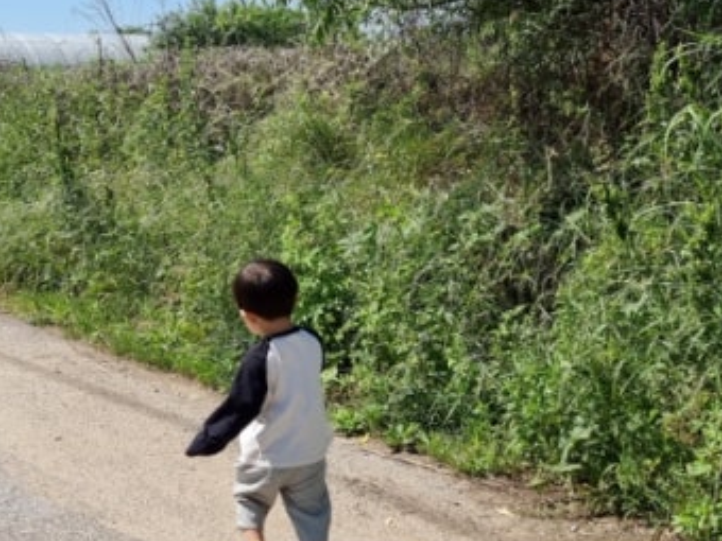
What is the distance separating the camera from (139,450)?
524 cm

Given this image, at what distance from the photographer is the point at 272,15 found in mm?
12023

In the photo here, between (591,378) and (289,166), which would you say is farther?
(289,166)

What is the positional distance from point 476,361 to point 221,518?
5.30 feet

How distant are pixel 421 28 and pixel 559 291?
2.47m

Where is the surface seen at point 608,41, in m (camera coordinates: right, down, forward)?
(1.37, -1.28, 6.48)

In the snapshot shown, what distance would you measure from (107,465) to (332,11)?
305cm

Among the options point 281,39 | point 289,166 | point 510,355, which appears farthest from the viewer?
point 281,39

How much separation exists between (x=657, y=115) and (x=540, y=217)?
0.86 meters

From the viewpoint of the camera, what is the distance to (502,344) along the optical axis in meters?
5.60

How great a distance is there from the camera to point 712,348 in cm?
456

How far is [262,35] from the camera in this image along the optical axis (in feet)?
42.5

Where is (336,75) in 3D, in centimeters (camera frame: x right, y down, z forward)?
(-21, -160, 937)

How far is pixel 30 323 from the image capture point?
7.96m

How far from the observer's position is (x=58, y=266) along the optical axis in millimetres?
8780

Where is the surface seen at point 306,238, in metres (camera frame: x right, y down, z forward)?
(-0.32, -0.18, 6.56)

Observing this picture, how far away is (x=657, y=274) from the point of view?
16.4 feet

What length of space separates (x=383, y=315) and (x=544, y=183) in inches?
50.5

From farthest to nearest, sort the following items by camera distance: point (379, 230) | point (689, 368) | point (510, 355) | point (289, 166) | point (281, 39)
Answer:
point (281, 39), point (289, 166), point (379, 230), point (510, 355), point (689, 368)

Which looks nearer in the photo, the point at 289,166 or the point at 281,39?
the point at 289,166

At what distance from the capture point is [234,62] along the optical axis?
1065 centimetres

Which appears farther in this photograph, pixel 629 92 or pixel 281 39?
pixel 281 39

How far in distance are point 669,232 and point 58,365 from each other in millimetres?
3672
